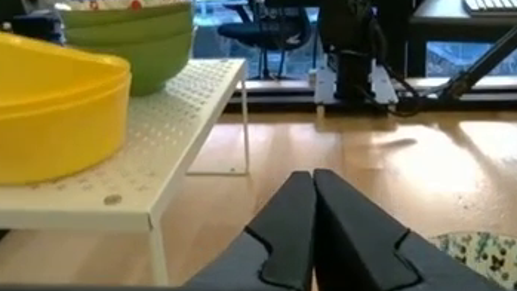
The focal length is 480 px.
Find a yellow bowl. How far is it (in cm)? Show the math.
Location: (27, 147)
Endpoints: (32, 112), (44, 180)
Size in the image = sqrt((44 - 32)^2 + (180 - 112)^2) = 69 px
Actual size: about 4.0 cm
Depth = focal length * actual size / size in the image = 480 * 4.0 / 69 = 27.8 cm
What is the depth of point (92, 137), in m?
0.283
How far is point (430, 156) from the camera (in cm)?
59.6
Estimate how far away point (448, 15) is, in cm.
111.6
